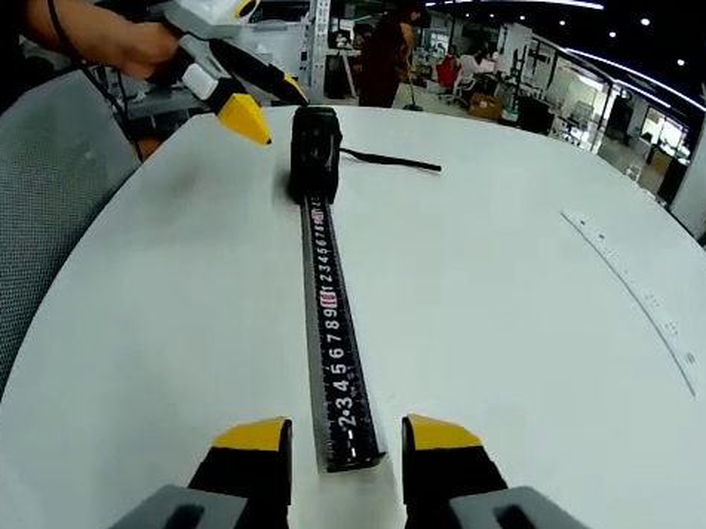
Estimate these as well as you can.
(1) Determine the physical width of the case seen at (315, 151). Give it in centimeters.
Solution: 4.3 centimeters
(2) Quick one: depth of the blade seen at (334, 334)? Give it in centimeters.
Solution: 17.2 centimeters
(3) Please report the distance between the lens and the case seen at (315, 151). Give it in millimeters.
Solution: 261 millimeters
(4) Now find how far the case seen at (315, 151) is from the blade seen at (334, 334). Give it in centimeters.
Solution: 16.7 centimeters
